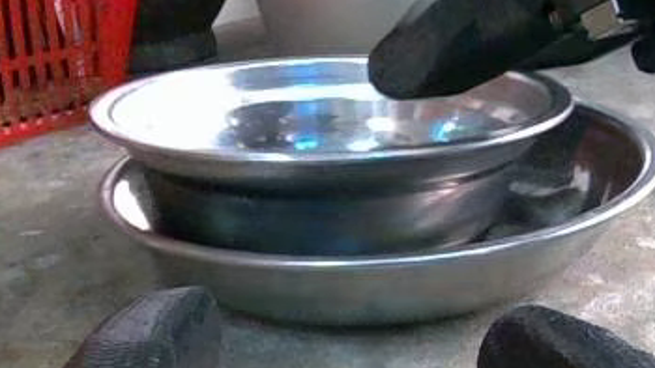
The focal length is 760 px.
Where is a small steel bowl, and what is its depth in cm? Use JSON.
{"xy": [270, 155], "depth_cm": 18.5}
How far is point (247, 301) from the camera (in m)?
0.192
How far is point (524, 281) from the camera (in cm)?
18.9
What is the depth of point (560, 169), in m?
0.235
